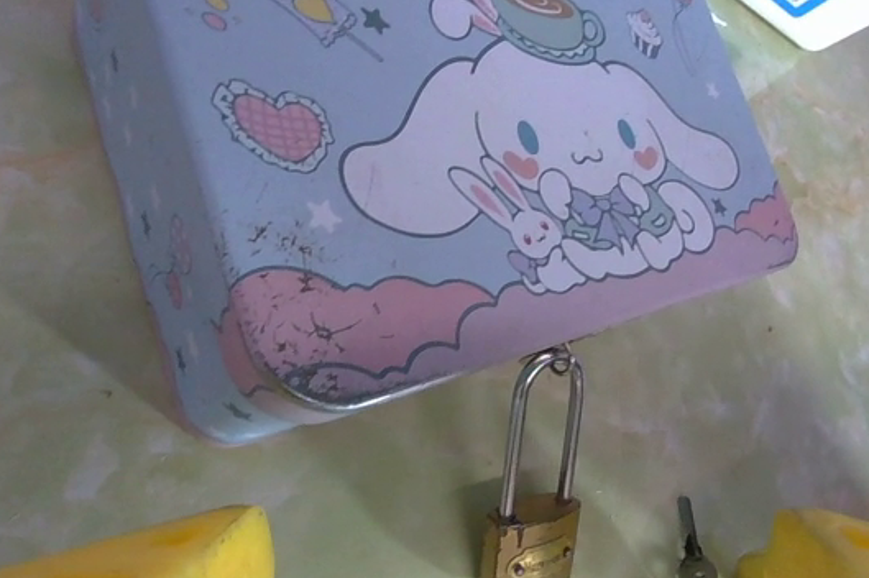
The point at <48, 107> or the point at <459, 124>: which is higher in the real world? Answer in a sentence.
It's the point at <459, 124>.
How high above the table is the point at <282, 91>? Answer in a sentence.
Its height is 7.5 cm.
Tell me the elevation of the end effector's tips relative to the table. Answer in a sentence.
The drop is 9.2 cm.
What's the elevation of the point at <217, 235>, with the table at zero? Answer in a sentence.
Its height is 7.4 cm.
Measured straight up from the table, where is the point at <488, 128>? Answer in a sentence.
It's 7.4 cm up.
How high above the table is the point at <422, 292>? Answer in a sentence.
It's 7.5 cm up.
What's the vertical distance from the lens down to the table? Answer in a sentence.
It's 17.3 cm up.
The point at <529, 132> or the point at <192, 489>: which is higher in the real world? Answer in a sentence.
The point at <529, 132> is higher.
